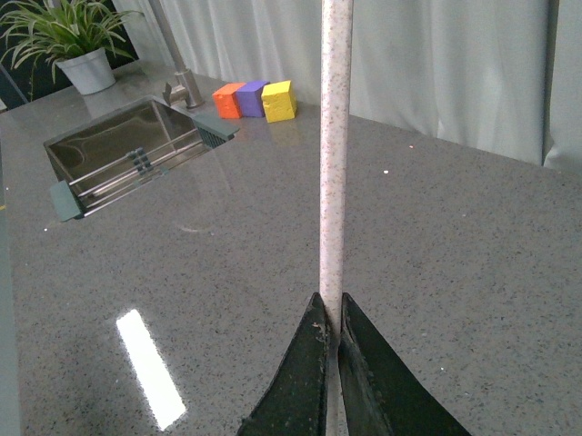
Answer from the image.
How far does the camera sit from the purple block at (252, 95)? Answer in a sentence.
From the viewpoint of this photo, the purple block at (252, 95) is 0.782 meters away.

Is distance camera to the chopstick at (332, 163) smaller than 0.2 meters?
Yes

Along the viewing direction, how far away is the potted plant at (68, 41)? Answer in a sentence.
The depth at the potted plant at (68, 41) is 1.146 meters.

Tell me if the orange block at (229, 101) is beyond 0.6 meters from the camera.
Yes

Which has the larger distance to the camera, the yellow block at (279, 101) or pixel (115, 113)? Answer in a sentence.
Of the two, the yellow block at (279, 101) and pixel (115, 113), the farther is pixel (115, 113).

